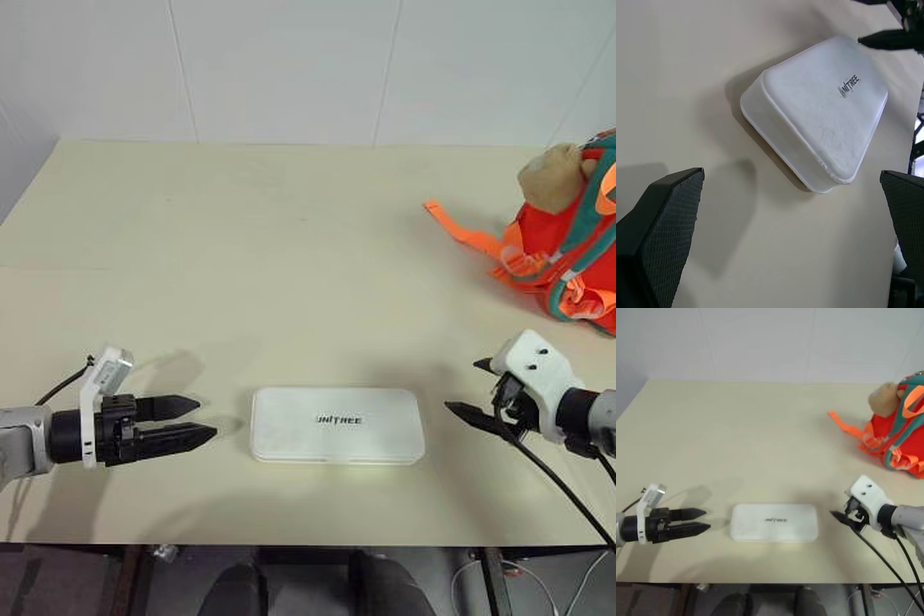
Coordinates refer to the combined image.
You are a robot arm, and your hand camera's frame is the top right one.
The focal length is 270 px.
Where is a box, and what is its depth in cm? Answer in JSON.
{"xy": [819, 124], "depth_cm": 16.2}
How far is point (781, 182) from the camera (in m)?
0.168
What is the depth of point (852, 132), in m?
0.183
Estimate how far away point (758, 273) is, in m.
0.132
